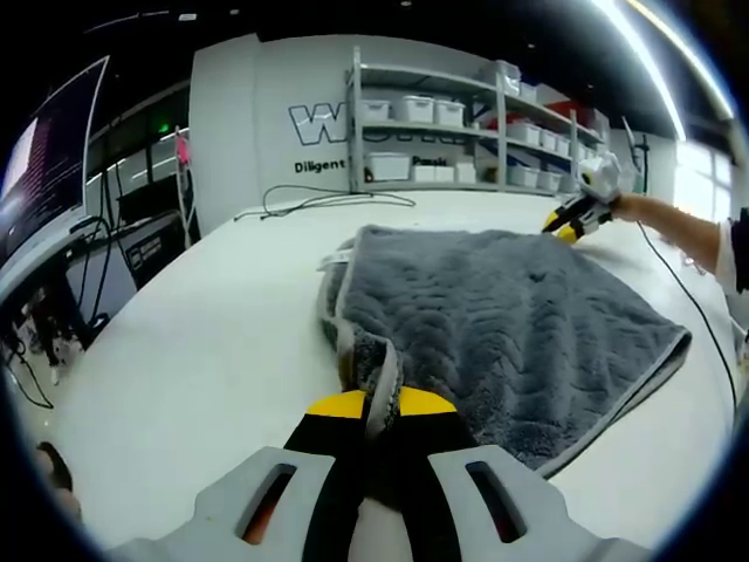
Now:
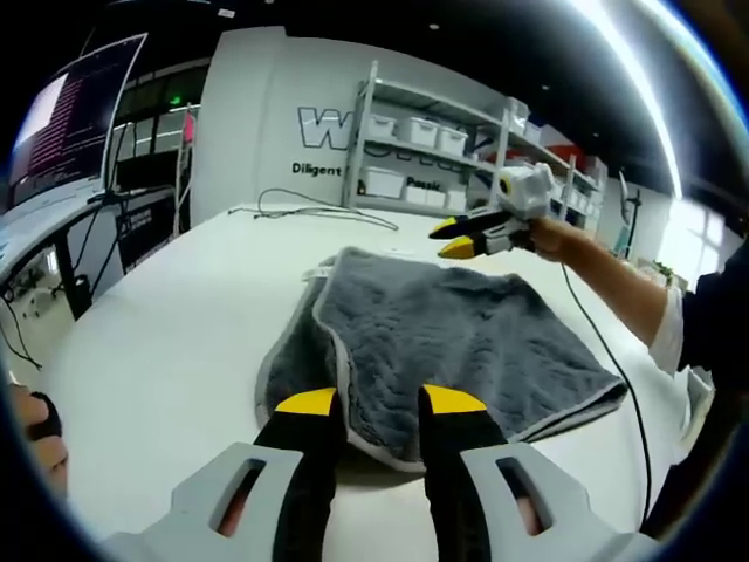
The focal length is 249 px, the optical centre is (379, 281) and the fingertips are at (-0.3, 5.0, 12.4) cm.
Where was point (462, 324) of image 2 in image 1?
[515, 290]
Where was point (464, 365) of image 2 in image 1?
[528, 338]
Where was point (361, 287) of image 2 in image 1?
[389, 266]
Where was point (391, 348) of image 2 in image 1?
[444, 331]
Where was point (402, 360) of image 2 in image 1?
[459, 343]
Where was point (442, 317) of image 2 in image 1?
[491, 286]
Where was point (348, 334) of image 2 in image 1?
[384, 321]
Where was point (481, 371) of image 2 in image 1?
[552, 342]
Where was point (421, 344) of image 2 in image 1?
[476, 320]
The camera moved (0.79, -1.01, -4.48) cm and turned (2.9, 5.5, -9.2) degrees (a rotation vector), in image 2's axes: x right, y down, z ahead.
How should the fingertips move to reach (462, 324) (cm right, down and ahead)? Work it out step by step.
In image 1: (515, 290)
Lens distortion: too large to triangulate
Estimated depth ~ 24.9 cm
Right of the camera ~ 8.8 cm
Down from the camera ~ 4.6 cm
Offset = (right, down, depth) - fingertips = (8.8, 4.6, 24.9) - (-0.3, 5.0, 12.4) = (9.1, -0.4, 12.5) cm
Between the fingers? no
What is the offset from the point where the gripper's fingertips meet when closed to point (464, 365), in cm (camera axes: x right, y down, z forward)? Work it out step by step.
In image 1: (528, 338)
Lens distortion: too large to triangulate
Estimated depth ~ 18.9 cm
Right of the camera ~ 7.0 cm
Down from the camera ~ 7.0 cm
Offset = (right, down, depth) - fingertips = (7.0, 7.0, 18.9) - (-0.3, 5.0, 12.4) = (7.3, 2.0, 6.5) cm
Between the fingers? no
